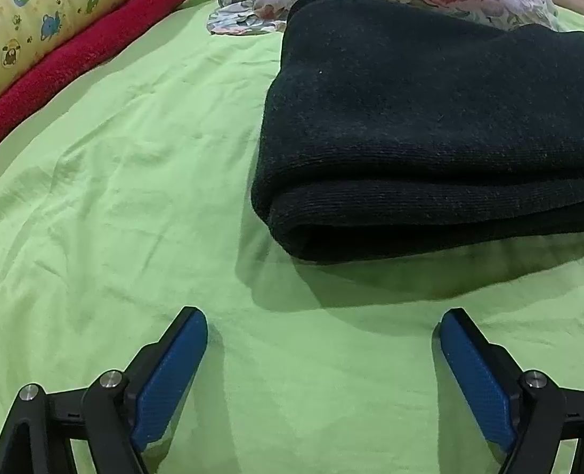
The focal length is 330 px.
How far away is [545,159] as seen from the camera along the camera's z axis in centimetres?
8.7

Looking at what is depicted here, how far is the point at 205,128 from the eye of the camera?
0.19 metres

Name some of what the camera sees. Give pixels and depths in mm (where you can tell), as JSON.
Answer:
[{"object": "black pants", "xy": [453, 125], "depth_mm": 100}, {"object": "green bed sheet", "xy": [106, 205], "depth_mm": 156}, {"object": "red towel", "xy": [64, 77], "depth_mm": 280}, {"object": "yellow patterned bolster", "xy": [21, 18]}]

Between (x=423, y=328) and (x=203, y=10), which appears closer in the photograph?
(x=423, y=328)

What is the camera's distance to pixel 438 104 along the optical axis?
0.11m

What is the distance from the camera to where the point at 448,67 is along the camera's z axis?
12.5 cm

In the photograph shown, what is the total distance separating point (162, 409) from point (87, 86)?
1.118 ft

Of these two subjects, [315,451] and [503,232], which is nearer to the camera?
[315,451]

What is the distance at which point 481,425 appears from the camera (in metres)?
0.07

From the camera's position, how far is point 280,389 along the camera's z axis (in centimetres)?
10.0

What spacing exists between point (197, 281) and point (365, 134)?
0.278ft

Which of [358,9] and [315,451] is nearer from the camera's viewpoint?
[315,451]

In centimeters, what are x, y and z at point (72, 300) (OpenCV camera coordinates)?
(-10.1, 3.0, 12.3)

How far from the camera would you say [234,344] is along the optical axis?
0.11 m

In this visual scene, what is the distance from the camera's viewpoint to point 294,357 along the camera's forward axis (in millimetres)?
107

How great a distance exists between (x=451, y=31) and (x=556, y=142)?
93 mm

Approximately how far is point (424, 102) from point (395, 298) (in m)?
0.08

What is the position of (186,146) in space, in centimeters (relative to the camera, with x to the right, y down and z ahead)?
(-6.3, -5.2, 18.0)
